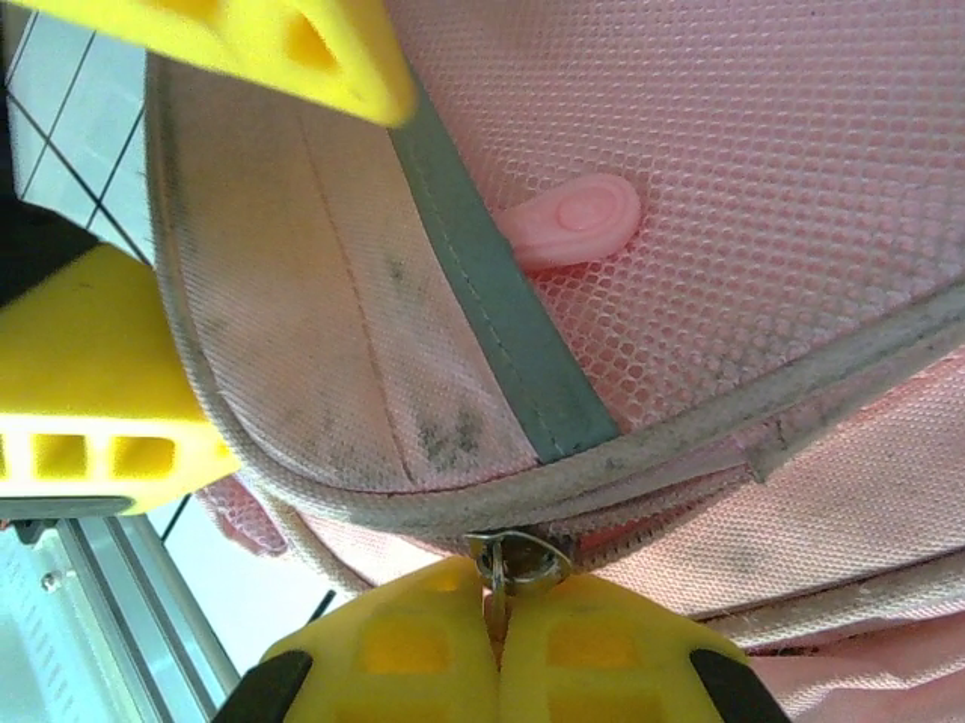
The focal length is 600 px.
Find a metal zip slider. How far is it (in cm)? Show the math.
Location: (517, 564)
Edges: (488, 586), (570, 566)
Apparent size = sqrt((570 - 488)^2 + (586 - 566)^2) = 84 px
Actual size ≈ 1.2 cm
Distance = focal length * actual size / apparent size = 600 * 1.2 / 84 = 8.6 cm
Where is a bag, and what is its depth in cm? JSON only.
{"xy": [715, 407], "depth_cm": 6.8}
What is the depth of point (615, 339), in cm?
7.8
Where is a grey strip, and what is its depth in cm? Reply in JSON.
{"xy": [564, 420], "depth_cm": 7.4}
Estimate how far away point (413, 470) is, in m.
0.081
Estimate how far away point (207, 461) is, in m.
0.109
